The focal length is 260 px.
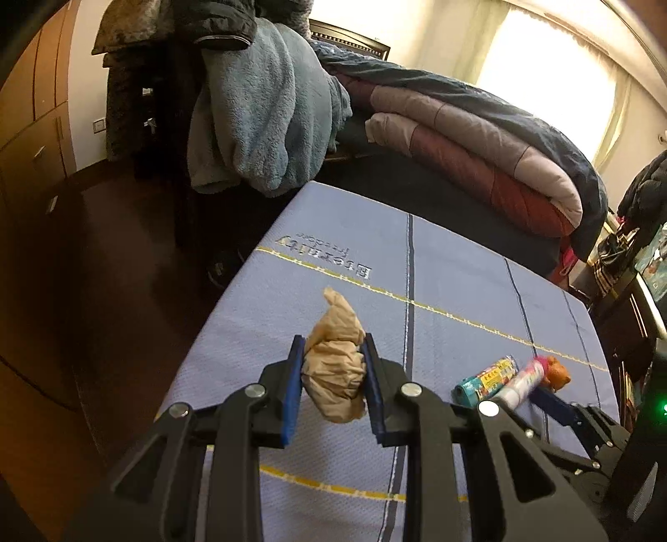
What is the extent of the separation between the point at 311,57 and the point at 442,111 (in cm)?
30.6

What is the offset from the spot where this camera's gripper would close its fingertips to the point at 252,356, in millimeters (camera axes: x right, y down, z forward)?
(-52, 16, 22)

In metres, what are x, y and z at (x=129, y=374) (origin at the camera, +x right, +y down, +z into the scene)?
(-0.614, 0.294, 0.545)

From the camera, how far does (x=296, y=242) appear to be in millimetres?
236

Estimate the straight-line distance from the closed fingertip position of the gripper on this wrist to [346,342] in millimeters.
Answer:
25

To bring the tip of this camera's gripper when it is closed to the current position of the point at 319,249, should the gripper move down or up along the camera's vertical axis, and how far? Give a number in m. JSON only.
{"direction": "up", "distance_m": 0.060}

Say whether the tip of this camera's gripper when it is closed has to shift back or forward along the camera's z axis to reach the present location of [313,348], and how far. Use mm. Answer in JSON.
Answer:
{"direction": "back", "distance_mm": 23}

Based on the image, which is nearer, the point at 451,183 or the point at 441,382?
the point at 441,382

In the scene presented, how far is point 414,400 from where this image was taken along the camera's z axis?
0.229 feet

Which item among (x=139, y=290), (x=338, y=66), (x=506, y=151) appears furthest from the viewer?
(x=139, y=290)

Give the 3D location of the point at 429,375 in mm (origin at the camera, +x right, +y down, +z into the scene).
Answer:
(71, 73, 172)

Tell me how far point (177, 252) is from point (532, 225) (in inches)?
45.16

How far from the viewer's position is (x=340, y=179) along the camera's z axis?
25.85 inches

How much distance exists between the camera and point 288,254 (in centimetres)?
22.3

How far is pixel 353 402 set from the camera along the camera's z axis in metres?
0.095

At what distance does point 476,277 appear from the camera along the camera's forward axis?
0.892 ft

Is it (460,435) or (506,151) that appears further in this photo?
(506,151)

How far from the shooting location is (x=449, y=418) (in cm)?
6.3

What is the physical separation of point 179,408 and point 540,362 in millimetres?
263

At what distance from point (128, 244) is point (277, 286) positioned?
107.9cm

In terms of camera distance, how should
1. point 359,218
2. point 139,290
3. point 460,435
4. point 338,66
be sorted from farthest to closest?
point 139,290, point 338,66, point 359,218, point 460,435

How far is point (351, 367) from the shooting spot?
0.096 meters

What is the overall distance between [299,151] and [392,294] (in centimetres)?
34.9

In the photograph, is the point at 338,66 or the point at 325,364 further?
the point at 338,66

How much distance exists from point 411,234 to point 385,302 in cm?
12.2

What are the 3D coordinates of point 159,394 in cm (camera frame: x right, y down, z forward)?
(-49.4, 33.4, 54.5)

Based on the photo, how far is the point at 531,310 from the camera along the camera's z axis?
10.26 inches
